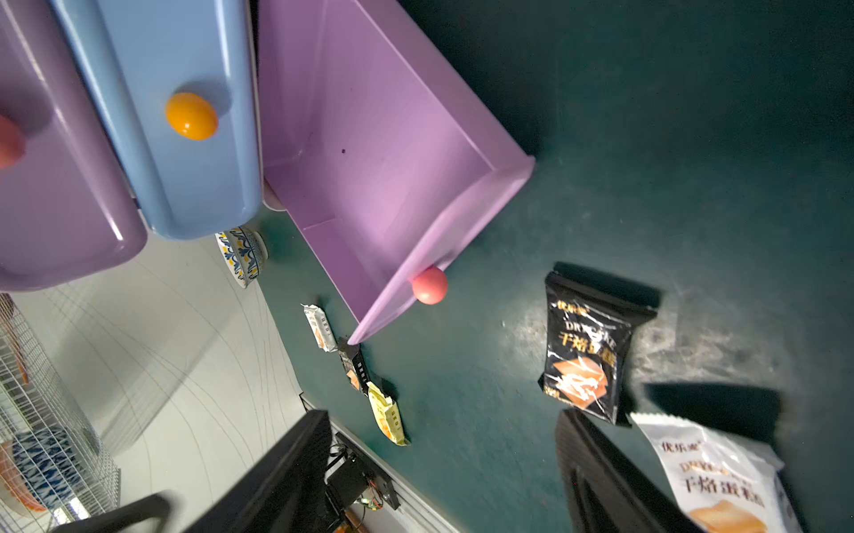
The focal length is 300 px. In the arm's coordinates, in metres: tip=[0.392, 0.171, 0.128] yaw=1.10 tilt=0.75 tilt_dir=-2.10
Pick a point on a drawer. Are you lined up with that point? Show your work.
Drawer: at (384, 175)
Where the gripper would land if lowered straight down: (562, 302)
Error right in the picture: about -0.154 m
Error up in the picture: about 0.045 m
Picture right, in the arm's axes = (cos(yaw), sin(yaw)) = (cos(1.10), sin(1.10)) = (0.454, 0.891)
Picture up, in the arm's axes = (-sin(yaw), cos(yaw)) = (-0.891, 0.454)
Move = error right * picture right + error up * picture up = -0.154 * (0.454, 0.891) + 0.045 * (-0.891, 0.454) = (-0.110, -0.117) m
Target = tip + move = (0.392, 0.171) + (-0.110, -0.117) = (0.282, 0.054) m
Length of the move = sqrt((-0.110)^2 + (-0.117)^2) = 0.161 m
Lined up (within 0.02 m)? 0.161 >= 0.02, so no
